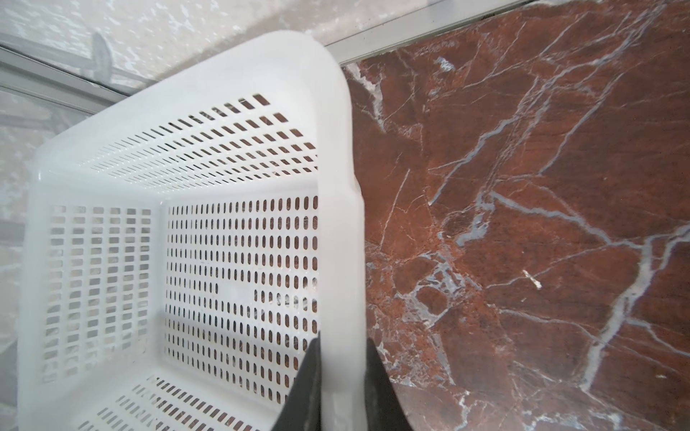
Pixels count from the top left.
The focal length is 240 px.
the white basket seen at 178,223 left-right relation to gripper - left
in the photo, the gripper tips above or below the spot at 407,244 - below
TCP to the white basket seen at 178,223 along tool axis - 19.7cm
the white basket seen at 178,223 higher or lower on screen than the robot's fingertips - higher
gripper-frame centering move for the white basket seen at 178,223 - left 19.6cm / down 5.2cm
